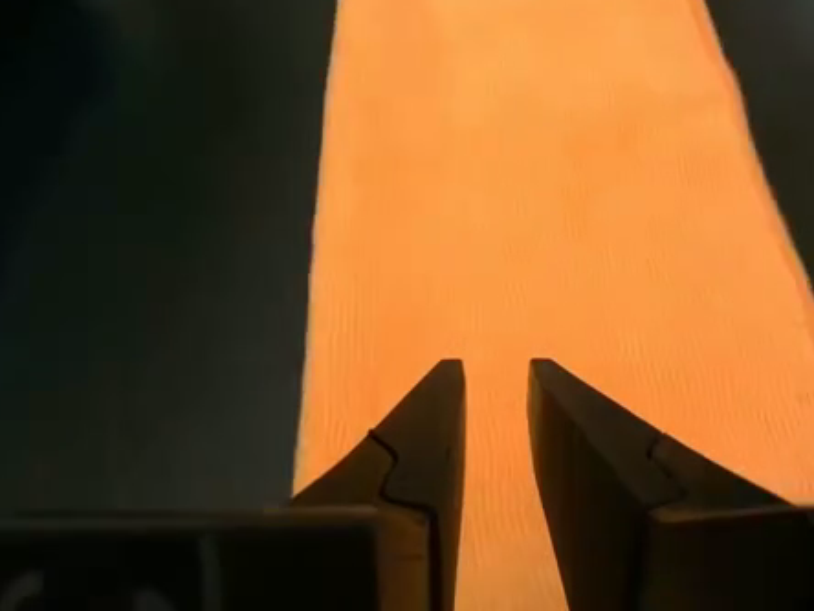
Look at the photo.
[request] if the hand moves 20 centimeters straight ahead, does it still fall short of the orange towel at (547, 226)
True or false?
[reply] False.
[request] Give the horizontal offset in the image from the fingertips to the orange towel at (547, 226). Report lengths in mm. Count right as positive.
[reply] +23
